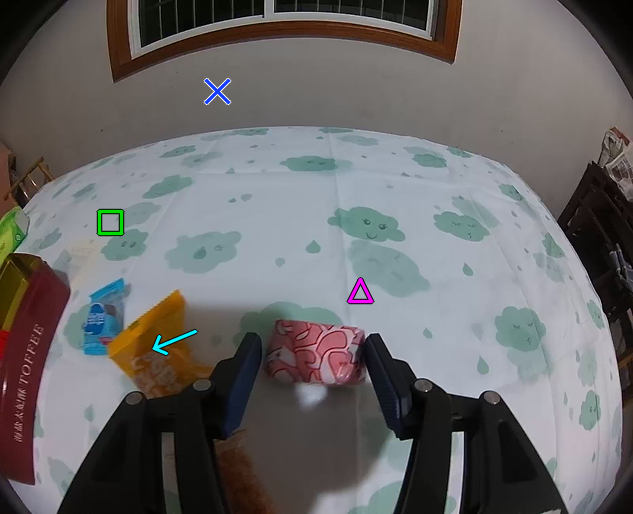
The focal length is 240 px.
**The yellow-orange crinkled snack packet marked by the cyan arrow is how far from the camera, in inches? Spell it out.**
Four inches

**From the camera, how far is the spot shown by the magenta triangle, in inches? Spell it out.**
Seven inches

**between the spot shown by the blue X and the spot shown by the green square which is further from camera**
The spot shown by the blue X

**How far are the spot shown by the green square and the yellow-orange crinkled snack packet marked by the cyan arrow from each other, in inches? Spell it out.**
Nine inches

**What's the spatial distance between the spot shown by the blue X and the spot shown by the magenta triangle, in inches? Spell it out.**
Forty-two inches

